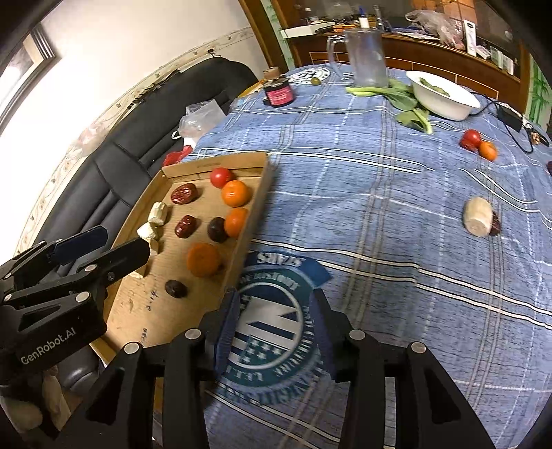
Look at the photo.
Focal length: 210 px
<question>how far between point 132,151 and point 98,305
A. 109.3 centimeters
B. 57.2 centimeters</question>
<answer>A</answer>
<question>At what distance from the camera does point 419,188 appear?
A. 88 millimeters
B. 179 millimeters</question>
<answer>B</answer>
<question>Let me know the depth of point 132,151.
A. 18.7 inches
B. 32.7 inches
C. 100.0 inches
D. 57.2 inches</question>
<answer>B</answer>
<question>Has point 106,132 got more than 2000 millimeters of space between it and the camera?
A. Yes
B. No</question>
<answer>B</answer>
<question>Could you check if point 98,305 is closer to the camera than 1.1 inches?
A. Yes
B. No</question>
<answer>B</answer>
